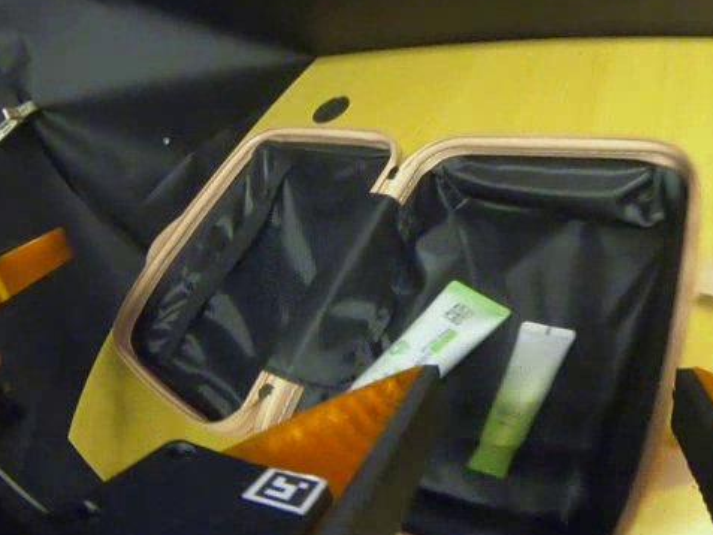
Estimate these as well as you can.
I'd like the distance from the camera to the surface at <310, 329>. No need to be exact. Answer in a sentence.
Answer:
The range from the camera to the surface at <310, 329> is 311 millimetres.
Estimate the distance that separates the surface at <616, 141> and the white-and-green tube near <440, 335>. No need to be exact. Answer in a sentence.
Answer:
From the surface at <616, 141> to the white-and-green tube near <440, 335> it is 195 millimetres.
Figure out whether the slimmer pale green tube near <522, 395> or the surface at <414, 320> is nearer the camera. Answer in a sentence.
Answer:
Comparing the surface at <414, 320> with the slimmer pale green tube near <522, 395>, the nearer to the camera is the slimmer pale green tube near <522, 395>.
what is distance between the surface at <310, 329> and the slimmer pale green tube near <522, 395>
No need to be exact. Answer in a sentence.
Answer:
The direct distance between the surface at <310, 329> and the slimmer pale green tube near <522, 395> works out to 141 millimetres.
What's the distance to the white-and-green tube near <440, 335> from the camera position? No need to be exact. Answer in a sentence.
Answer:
Judging by eye, the white-and-green tube near <440, 335> is 322 millimetres from the camera.
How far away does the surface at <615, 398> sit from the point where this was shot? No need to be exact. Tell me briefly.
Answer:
The surface at <615, 398> sits 252 millimetres from the camera.
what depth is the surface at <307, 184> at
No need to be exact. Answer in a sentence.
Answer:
Judging by eye, the surface at <307, 184> is 430 millimetres from the camera.
